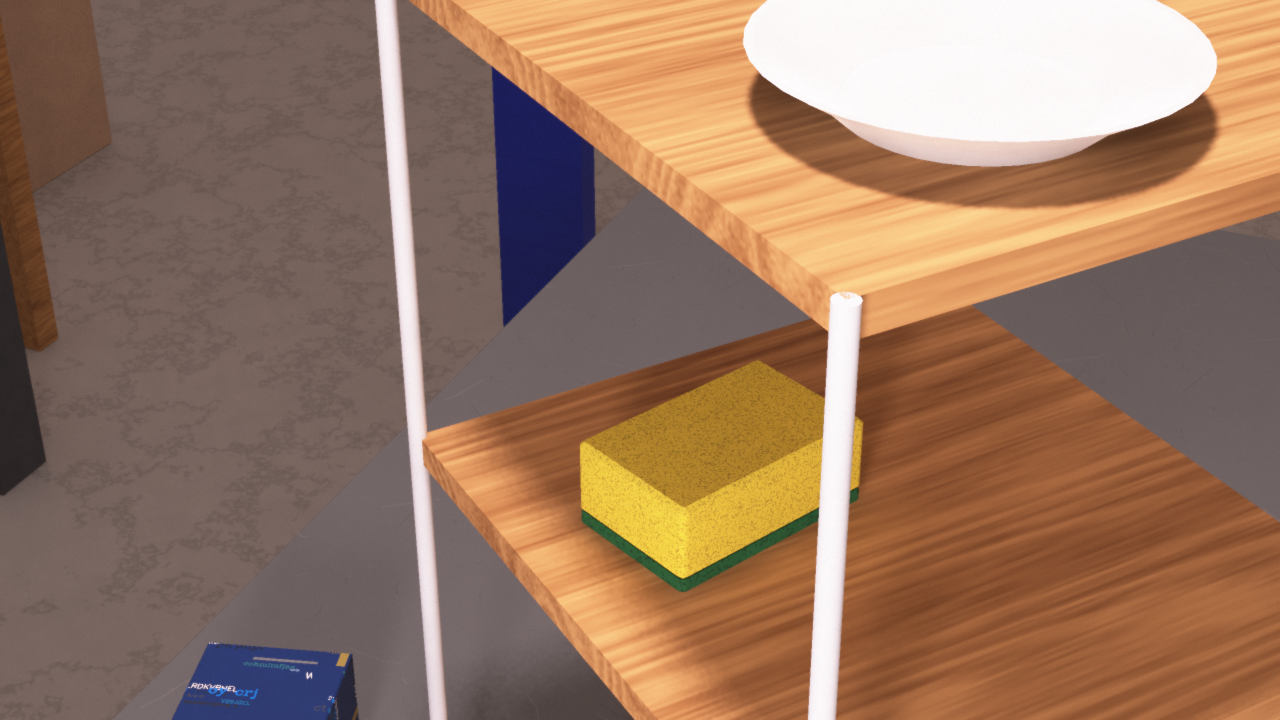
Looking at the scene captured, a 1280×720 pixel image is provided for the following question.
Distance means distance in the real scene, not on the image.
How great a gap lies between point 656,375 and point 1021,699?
260 millimetres

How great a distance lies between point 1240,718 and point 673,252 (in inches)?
33.27

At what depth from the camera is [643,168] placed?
0.611 meters

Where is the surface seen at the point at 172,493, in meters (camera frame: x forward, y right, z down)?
(2.873, -0.675, 0.193)

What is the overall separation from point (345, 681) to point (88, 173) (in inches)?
116.71

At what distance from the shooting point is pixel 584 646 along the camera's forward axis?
29.97 inches

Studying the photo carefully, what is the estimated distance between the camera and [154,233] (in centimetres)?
356.2

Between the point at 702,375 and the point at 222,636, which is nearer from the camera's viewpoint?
the point at 702,375

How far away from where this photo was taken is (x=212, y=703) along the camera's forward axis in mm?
971

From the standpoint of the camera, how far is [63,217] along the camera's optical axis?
3.617m

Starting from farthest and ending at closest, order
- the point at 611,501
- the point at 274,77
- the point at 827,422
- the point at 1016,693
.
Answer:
the point at 274,77, the point at 611,501, the point at 1016,693, the point at 827,422

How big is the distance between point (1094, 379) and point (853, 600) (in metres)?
0.632

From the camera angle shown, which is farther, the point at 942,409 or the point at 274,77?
the point at 274,77

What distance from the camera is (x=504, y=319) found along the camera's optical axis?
273.1 centimetres

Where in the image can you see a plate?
(983, 71)

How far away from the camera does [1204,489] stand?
0.837 meters

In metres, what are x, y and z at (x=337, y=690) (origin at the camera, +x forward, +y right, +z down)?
(0.980, -0.149, 0.163)

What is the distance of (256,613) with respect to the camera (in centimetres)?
114.4
